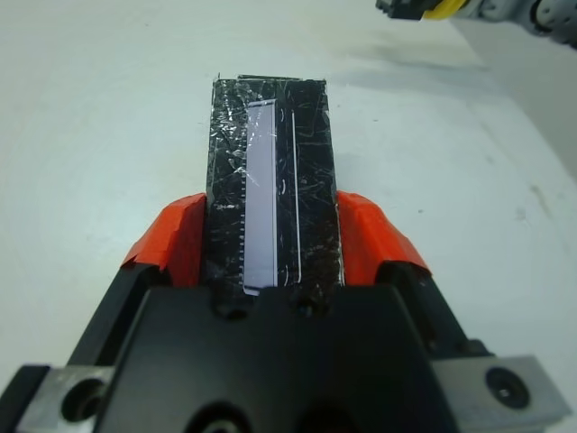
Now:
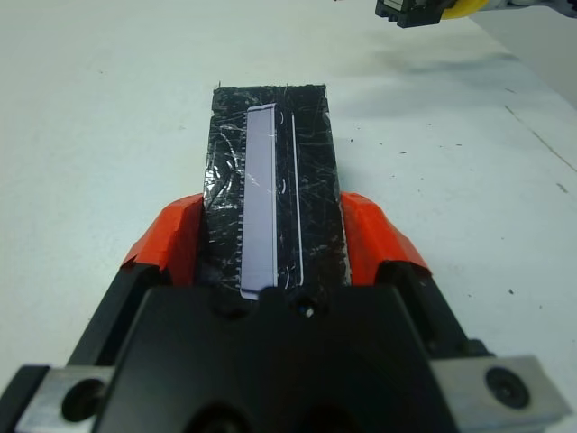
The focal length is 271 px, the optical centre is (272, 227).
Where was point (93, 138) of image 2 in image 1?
[155, 68]
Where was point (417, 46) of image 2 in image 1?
[416, 51]
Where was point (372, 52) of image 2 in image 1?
[378, 49]
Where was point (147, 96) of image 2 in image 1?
[198, 49]
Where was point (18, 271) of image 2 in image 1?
[97, 133]
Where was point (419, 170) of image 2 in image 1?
[382, 129]
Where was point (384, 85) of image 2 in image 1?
[378, 72]
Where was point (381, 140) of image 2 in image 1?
[362, 106]
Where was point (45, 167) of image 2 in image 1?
[120, 80]
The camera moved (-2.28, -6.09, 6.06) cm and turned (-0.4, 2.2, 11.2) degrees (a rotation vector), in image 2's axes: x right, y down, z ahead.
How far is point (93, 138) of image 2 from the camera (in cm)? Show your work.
Match in image 1: (155, 68)
Lens distortion: small
With the camera's turn undone = (155, 68) rotated by (0.4, -2.2, -11.2) degrees = (112, 90)
Disparity in y = 90 - 138 = -48 px
Pixels from centre = 90 - 227 = -137 px
Depth = (focal length × move down - pixels from centre × move ahead) / disparity = (271 × (-6.09) - (-137) × 6.06) / (-48) = (-1650.39 - (-830.22)) / (-48) = -820.17 / (-48) = 17.1 cm
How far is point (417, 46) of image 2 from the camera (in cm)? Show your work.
Match in image 1: (416, 51)
Lens distortion: small
With the camera's turn undone = (416, 51) rotated by (0.4, -2.2, -11.2) degrees = (367, 28)
Disparity in x = 367 - 417 = -50 px
Pixels from centre = 367 - 272 = 95 px
Depth = (focal length × move right - pixels from centre × move ahead) / disparity = (271 × (-2.28) - 95 × 6.06) / (-50) = (-617.88 - 575.7) / (-50) = -1193.58 / (-50) = 23.9 cm
